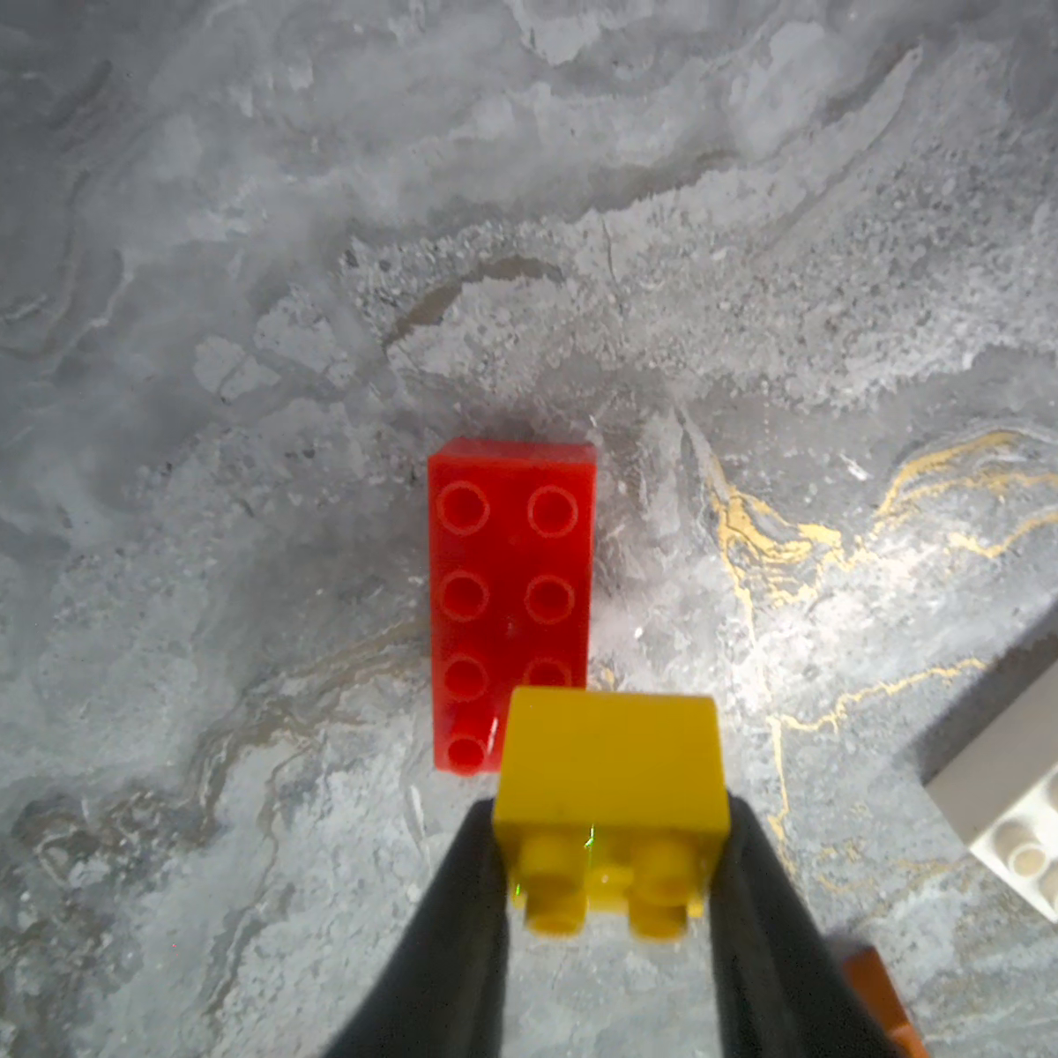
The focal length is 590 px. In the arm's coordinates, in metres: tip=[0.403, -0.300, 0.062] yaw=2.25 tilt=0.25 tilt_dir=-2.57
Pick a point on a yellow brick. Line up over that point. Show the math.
Yellow brick: pixel (613, 791)
Spot straight below the gripper: (615, 836)
Error right in the image ≈ 0.000 m
Error up in the image ≈ 0.014 m
Image right, in the arm's axes = (cos(yaw), sin(yaw)) = (cos(2.25), sin(2.25)) = (-0.628, 0.778)
Image up, in the arm's axes = (-sin(yaw), cos(yaw)) = (-0.778, -0.628)
Move = error right · image right + error up · image up = 0.000 · (-0.628, 0.778) + 0.014 · (-0.778, -0.628) = (-0.011, -0.009) m
New position = tip + move = (0.403, -0.300) + (-0.011, -0.009) = (0.392, -0.309) m
Length of the move = √((-0.011)² + (-0.009)²) = 0.014 m
Already lined up (within 0.02 m)? 0.014 < 0.02, so yes
